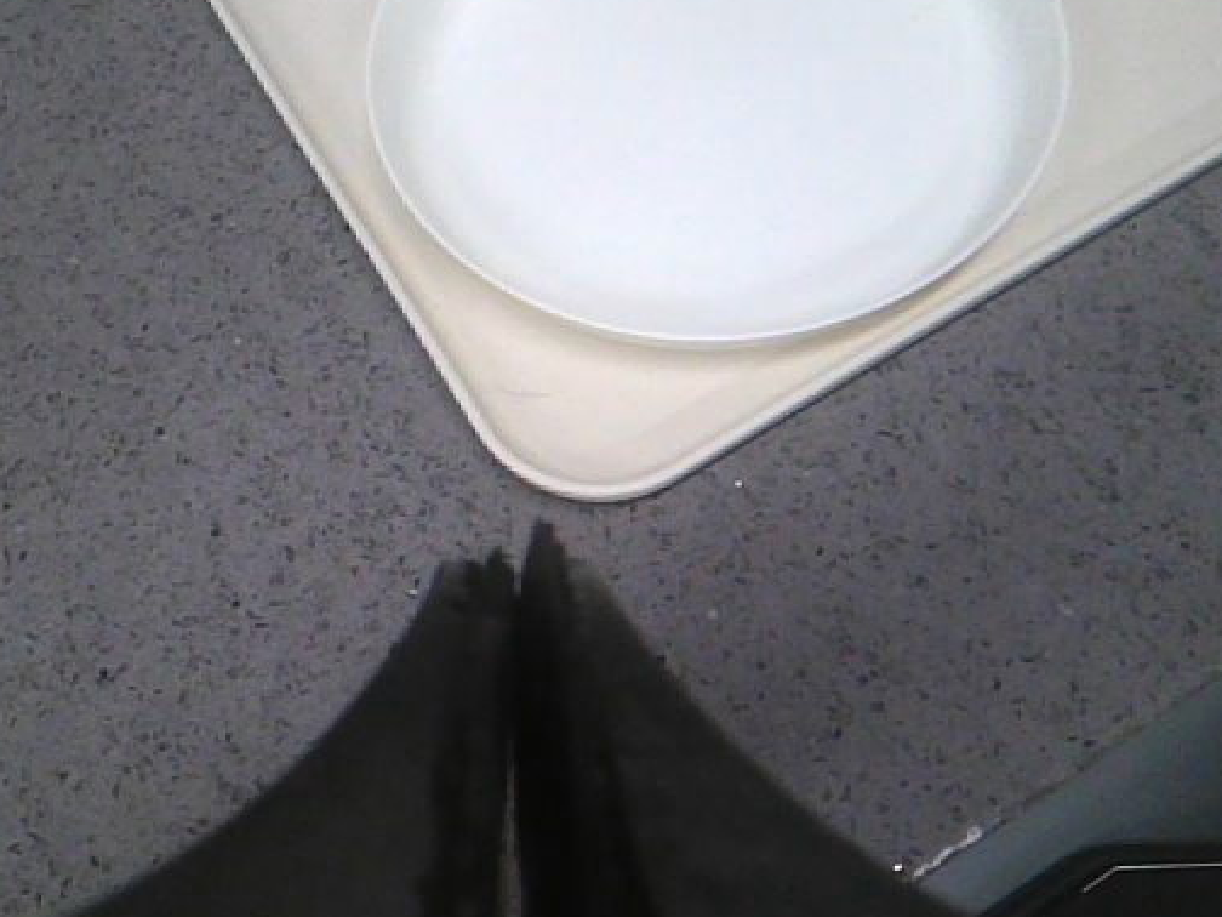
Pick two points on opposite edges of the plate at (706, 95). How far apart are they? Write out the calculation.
Real size ≈ 18.1 cm
Edges: (369, 97), (1065, 97)
Apparent size = 1065 − 369 = 696 px
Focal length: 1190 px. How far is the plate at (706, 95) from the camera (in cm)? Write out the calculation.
Depth = focal length × real size ÷ apparent size = 1190 × 18.1 ÷ 696 = 30.9 cm
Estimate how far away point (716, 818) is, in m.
0.073
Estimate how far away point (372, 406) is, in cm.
30.3
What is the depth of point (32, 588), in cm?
29.0
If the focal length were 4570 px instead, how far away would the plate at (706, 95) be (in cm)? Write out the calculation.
Depth = focal length × real size ÷ apparent size = 4570 × 18.1 ÷ 696 = 118.8 cm
